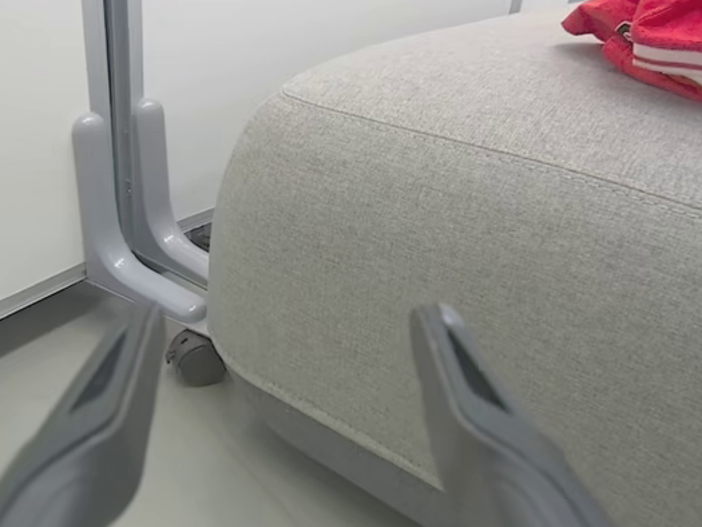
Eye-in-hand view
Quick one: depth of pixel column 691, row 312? around 12.2 inches
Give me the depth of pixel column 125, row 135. around 27.5 inches
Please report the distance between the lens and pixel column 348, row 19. around 37.8 inches
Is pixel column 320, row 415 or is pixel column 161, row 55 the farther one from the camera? pixel column 161, row 55
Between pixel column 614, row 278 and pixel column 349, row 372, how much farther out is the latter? around 4.4 inches
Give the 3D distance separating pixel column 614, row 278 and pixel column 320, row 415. around 9.1 inches
